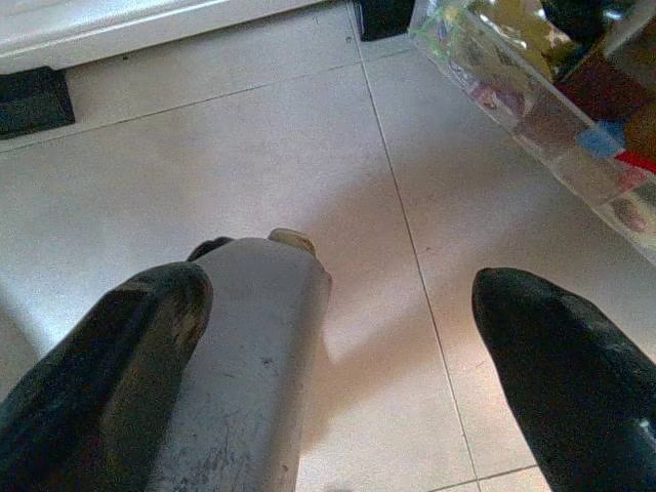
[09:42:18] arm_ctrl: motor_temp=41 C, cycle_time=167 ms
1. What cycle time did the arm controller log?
The logged cycle time was 167 ms.
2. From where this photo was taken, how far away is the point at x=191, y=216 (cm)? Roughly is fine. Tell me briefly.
Depth: 57 centimeters.
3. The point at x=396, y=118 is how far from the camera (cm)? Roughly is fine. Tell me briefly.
Maybe 55 centimeters.
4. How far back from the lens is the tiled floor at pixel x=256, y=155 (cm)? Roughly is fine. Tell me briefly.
Approximately 56 centimeters.
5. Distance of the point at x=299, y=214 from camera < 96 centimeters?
Yes
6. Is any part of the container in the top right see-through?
Yes, its side is clear enough to see through.
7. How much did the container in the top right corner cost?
The photo doesn't show a price, so I can't tell what it cost.
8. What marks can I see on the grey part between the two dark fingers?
It has scuffs and dark scratches, mostly towards the bottom of the photo.
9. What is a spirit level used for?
It's used to check whether a surface is perfectly horizontal or vertical.
